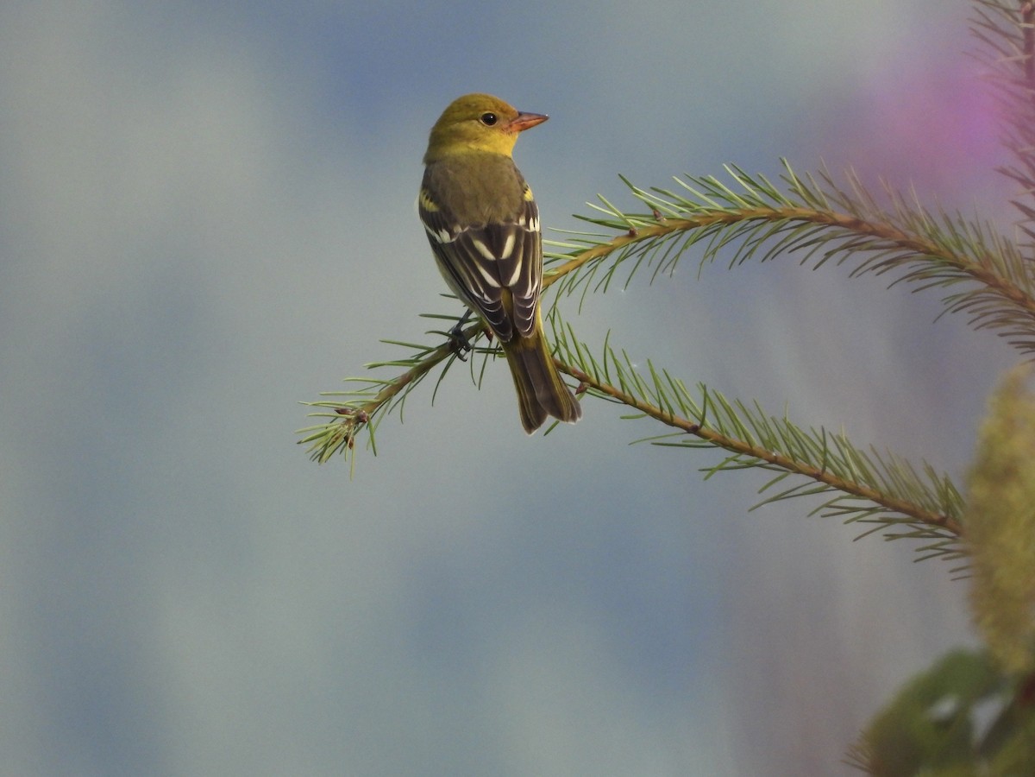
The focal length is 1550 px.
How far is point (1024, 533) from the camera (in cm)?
39.7
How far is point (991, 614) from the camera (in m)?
0.384
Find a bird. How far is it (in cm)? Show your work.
Pixel: (495, 243)
Edge pixels: (454, 99), (542, 423)
Span in the image = sqrt((542 - 454)**2 + (423 - 99)**2) = 336 px
Real span ~ 16.5 cm
Distance = focal length * real span / span in the image = 1550 * 16.5 / 336 = 76.1 cm
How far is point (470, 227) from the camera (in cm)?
76.9
